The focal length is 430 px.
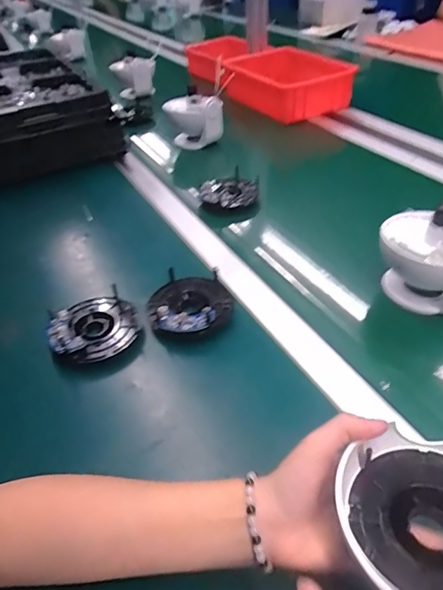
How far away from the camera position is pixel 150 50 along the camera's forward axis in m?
1.211

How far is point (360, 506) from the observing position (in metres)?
0.274

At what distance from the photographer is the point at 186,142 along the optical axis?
0.914 m

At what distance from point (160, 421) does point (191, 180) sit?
675mm

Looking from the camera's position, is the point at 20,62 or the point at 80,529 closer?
the point at 80,529

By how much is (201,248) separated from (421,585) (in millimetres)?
1007

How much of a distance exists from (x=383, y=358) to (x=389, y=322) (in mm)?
48

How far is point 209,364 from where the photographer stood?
45.5 cm

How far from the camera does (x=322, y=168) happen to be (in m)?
1.207

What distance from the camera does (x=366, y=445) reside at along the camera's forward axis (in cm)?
27.7

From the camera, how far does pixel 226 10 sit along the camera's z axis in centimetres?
218.7

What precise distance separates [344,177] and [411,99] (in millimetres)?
656

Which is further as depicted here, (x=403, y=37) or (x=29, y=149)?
(x=403, y=37)

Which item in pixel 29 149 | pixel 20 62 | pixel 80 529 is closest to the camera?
pixel 80 529

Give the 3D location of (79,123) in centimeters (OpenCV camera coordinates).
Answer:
(-25.7, -31.1, 78.3)

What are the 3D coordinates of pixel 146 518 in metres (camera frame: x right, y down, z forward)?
(-0.049, 0.148, 0.286)

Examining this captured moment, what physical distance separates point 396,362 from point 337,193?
2.532 ft

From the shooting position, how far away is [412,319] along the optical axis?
54.5 cm

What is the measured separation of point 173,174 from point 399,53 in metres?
0.866

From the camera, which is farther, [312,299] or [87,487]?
[312,299]

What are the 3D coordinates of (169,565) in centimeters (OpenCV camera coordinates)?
(-3.4, 17.8, 28.4)

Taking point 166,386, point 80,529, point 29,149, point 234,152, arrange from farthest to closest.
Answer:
point 234,152, point 29,149, point 166,386, point 80,529

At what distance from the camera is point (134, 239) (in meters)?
0.634
